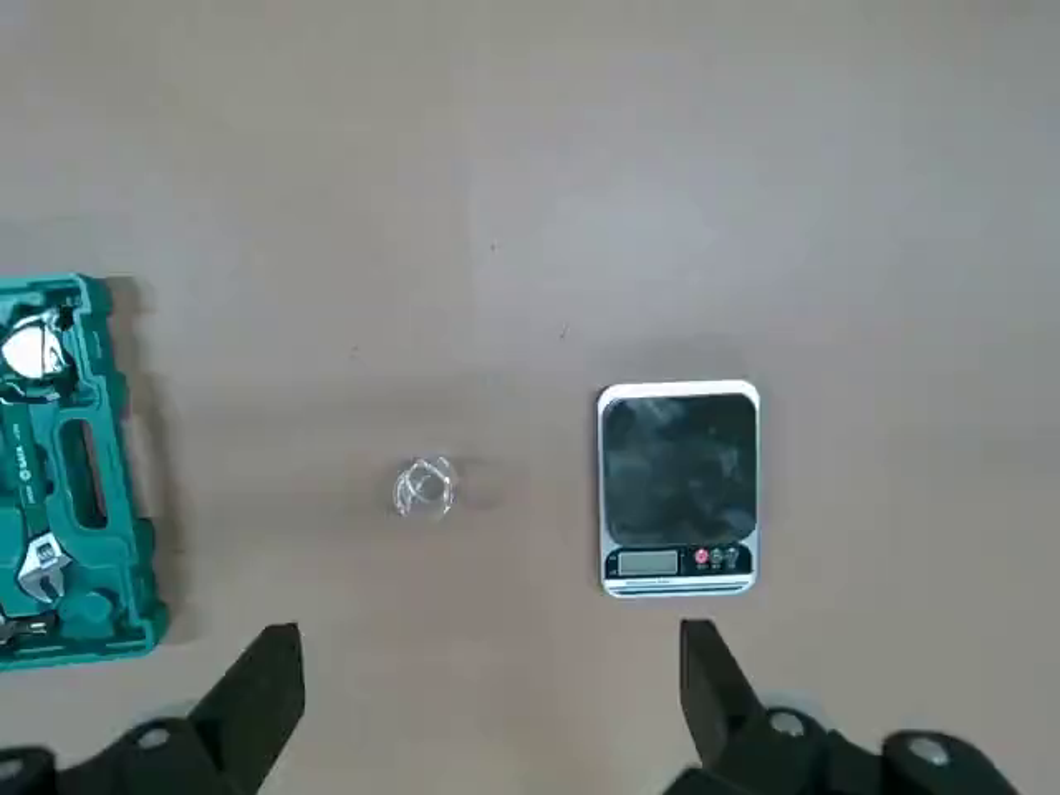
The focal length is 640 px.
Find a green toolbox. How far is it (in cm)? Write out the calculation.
Location: (78, 597)
Endpoints: (83, 277), (83, 661)
Size in the image = 661 - 277 = 384 px
True size ≈ 34.9 cm
Distance from the camera = focal length × true size / size in the image = 640 × 34.9 / 384 = 58.2 cm
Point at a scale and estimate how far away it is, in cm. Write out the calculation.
Location: (674, 443)
Endpoints: (679, 383), (679, 593)
Size in the image = 593 - 383 = 210 px
True size ≈ 20.0 cm
Distance from the camera = focal length × true size / size in the image = 640 × 20.0 / 210 = 61.0 cm
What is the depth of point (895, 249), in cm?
57.6
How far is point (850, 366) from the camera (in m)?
0.591
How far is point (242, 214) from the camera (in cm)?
56.8
